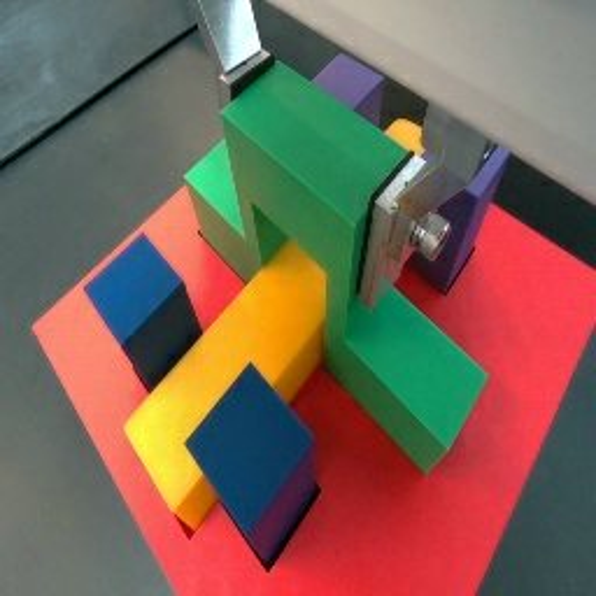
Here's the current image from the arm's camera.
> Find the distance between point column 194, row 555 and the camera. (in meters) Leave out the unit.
0.152
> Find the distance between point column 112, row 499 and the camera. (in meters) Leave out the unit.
0.216
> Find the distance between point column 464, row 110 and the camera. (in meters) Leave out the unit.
0.069
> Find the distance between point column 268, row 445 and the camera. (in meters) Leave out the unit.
0.115
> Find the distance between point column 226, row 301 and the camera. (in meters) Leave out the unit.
0.205
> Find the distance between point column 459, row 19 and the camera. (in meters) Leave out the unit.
0.062
